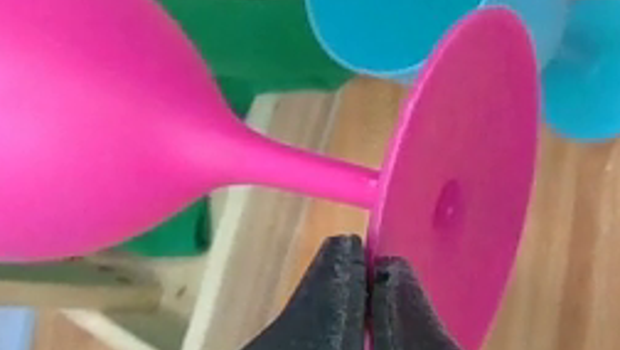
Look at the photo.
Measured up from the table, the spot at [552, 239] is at 0.000 m.
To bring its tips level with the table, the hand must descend 0.310 m.
